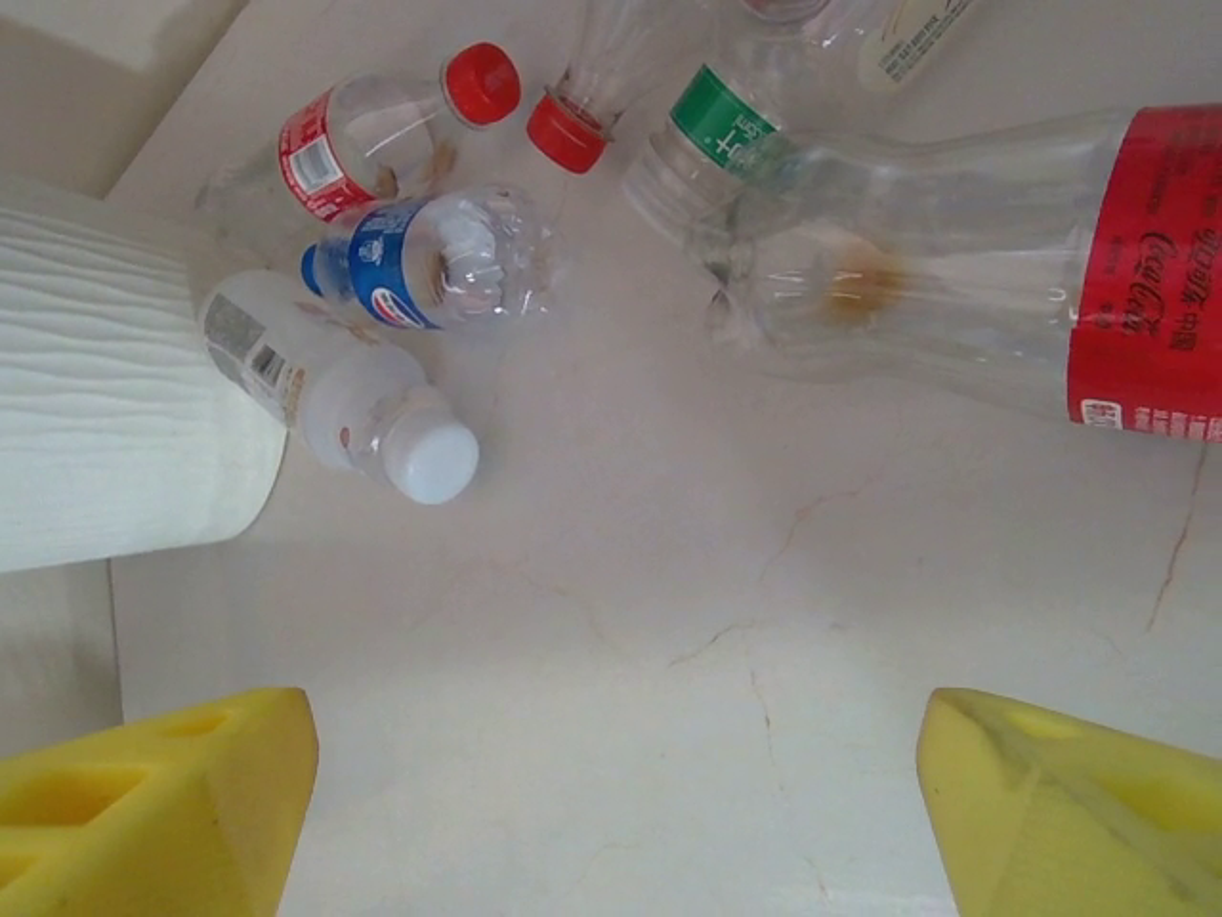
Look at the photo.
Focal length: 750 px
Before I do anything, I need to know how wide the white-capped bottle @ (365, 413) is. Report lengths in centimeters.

~6.1 centimeters.

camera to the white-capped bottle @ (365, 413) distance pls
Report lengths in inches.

~13.2 inches.

